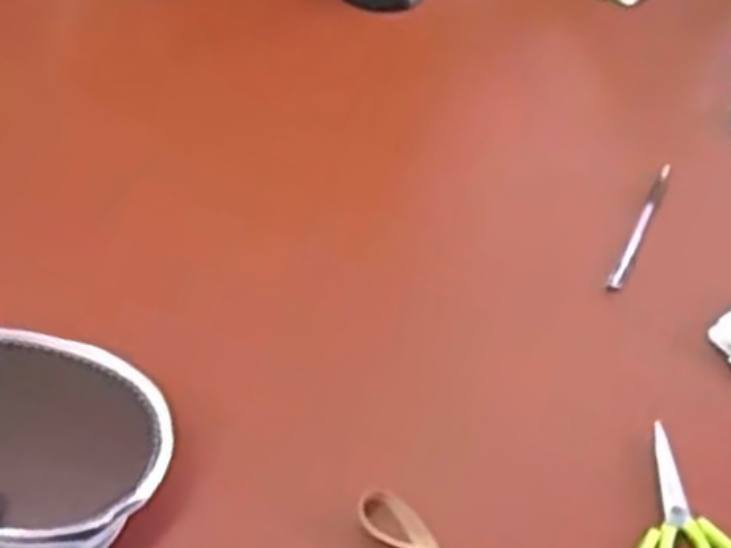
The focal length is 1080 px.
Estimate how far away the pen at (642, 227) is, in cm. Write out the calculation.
Edge pixels: (670, 165), (610, 291)
True size across the line of sight ≈ 12.9 cm
Size in the image = √((670 - 610)² + (291 - 165)²) = 140 px
Depth = focal length × true size / size in the image = 1080 × 12.9 / 140 = 99.5 cm
